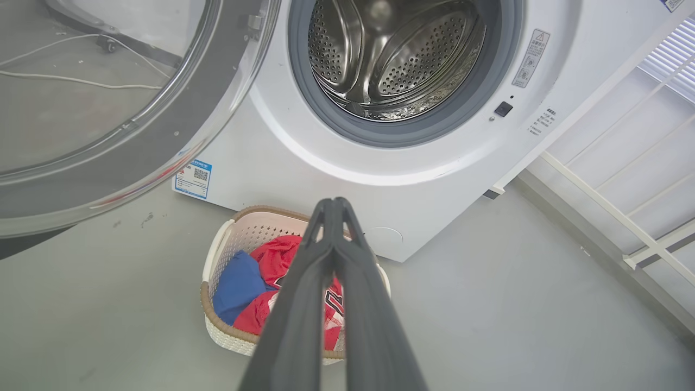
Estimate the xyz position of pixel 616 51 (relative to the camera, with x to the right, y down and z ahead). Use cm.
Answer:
(39.2, -19.8, 36.3)

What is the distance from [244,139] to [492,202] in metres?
1.261

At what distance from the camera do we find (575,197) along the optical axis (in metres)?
1.640

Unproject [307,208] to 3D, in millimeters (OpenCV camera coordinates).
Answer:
(-86, 46, 598)

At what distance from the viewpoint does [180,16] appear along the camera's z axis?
0.787 feet

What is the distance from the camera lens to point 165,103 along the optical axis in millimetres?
278

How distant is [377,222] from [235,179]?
0.323 meters

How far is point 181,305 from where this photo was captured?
46.8 centimetres

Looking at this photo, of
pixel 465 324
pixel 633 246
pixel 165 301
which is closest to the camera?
pixel 165 301

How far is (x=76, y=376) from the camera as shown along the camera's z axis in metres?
0.348

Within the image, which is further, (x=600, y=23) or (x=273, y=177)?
(x=273, y=177)

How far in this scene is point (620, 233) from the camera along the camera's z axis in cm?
150.5

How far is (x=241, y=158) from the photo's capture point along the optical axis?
1.688ft

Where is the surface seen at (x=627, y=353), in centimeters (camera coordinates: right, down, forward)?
(106.5, 62.2, 93.1)

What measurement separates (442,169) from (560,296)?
0.922 meters

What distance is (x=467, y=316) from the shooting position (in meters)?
0.742

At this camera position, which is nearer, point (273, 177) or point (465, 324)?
point (273, 177)

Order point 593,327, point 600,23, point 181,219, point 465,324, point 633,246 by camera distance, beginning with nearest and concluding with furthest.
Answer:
point 600,23
point 181,219
point 465,324
point 593,327
point 633,246

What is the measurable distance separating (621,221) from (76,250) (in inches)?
90.86

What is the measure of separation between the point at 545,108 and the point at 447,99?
155 millimetres

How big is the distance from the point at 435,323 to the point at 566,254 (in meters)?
1.036

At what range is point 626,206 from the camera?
1.461 meters
